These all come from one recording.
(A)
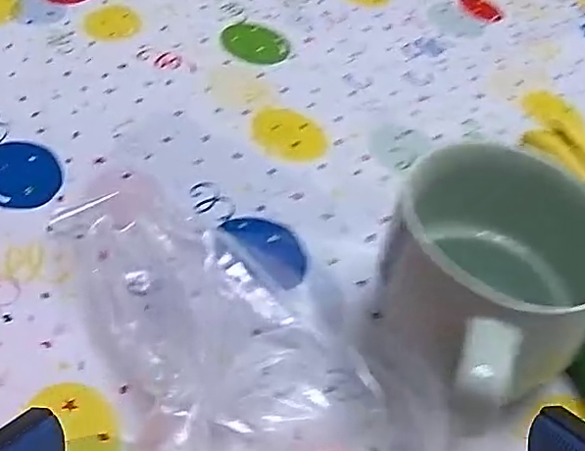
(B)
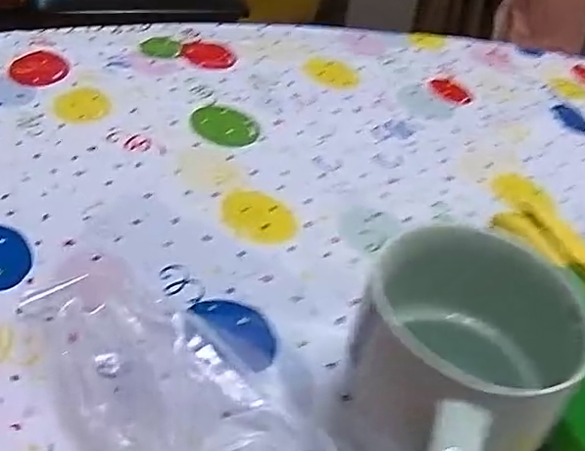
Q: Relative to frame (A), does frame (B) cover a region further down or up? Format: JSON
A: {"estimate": "up"}
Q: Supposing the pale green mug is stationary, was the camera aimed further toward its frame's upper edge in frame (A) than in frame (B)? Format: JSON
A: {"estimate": "no"}
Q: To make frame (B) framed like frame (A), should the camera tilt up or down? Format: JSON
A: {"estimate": "down"}
